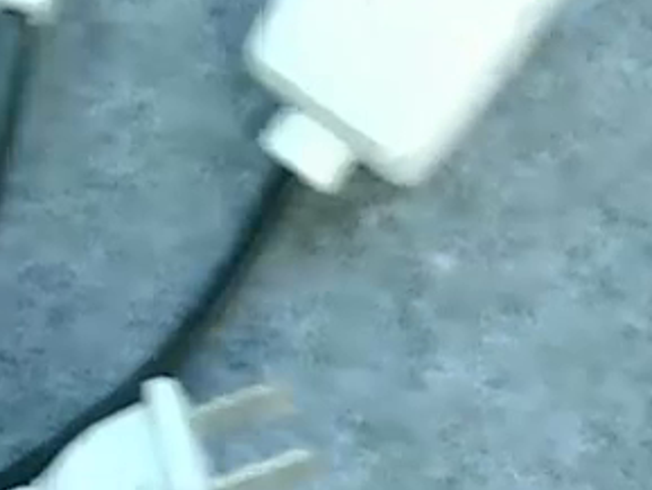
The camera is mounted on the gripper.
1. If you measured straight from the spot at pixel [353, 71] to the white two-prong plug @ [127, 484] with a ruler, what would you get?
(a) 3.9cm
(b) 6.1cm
b
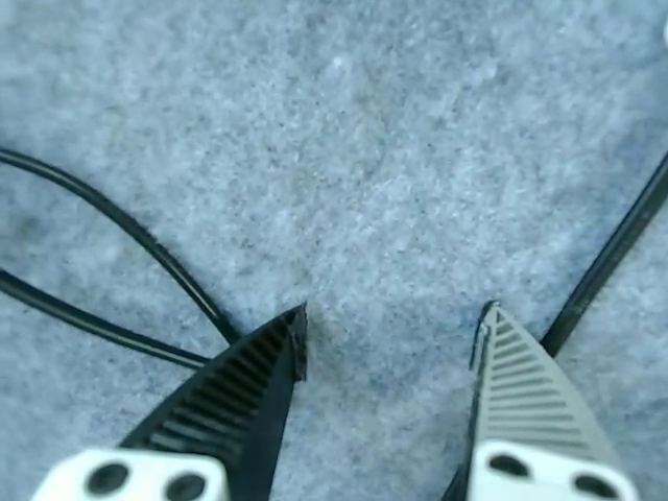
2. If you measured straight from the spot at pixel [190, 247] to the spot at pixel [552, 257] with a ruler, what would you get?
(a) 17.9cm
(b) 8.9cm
b
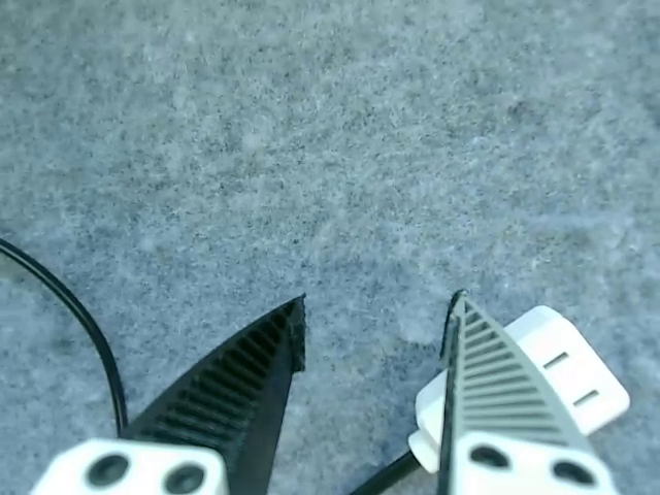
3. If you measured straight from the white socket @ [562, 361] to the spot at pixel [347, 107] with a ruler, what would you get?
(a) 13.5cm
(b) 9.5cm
b
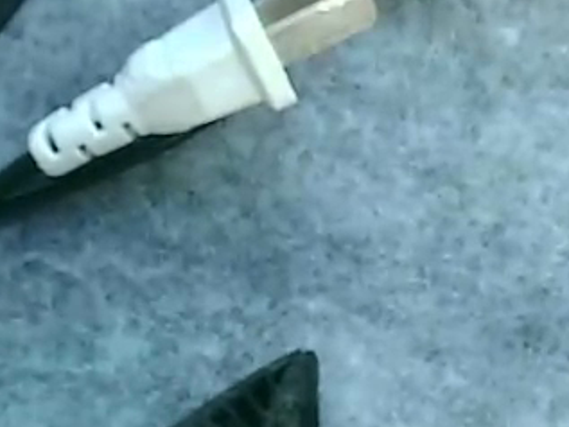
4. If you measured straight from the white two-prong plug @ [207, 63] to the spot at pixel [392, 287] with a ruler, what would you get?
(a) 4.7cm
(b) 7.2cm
a
